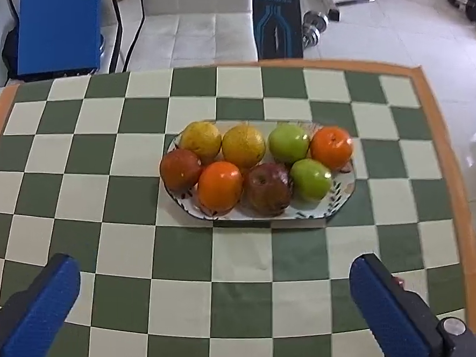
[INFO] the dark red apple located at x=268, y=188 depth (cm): 40.0
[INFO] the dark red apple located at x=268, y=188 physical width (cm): 6.0
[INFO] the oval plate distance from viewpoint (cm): 45.3
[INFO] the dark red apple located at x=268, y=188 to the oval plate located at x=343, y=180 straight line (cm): 13.2
